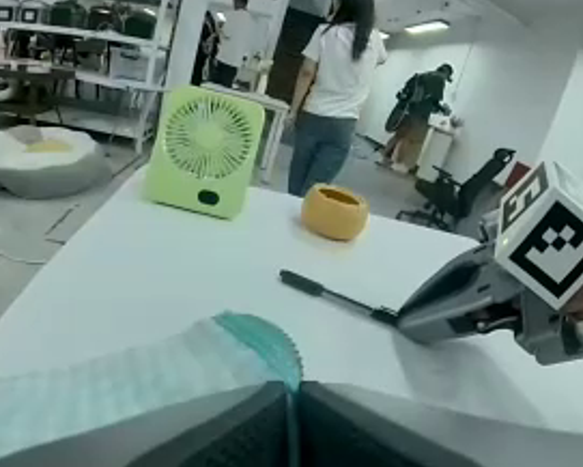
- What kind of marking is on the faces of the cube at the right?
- Black-and-white square marker patterns
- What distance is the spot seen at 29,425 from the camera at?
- Approximately 14 cm.
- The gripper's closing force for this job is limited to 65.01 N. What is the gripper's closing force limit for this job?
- The closing force limit is 65.01 N.
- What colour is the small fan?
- Light green
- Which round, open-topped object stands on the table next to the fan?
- An orange-yellow bowl or pot
